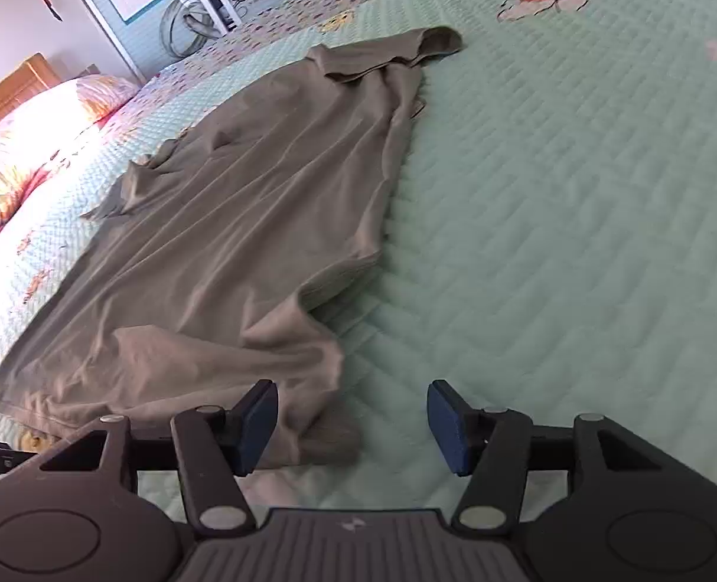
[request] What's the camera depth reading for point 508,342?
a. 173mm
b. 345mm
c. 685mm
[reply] a
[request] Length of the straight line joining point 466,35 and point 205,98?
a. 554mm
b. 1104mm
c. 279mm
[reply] a
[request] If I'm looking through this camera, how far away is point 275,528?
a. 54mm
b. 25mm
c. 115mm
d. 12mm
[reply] a
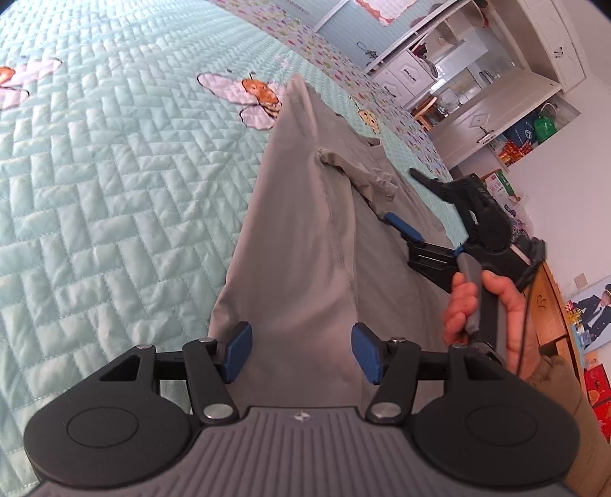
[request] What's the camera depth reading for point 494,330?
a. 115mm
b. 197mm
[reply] b
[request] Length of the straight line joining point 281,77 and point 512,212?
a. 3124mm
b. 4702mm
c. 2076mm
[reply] c
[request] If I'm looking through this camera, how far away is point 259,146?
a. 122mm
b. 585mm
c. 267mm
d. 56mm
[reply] c
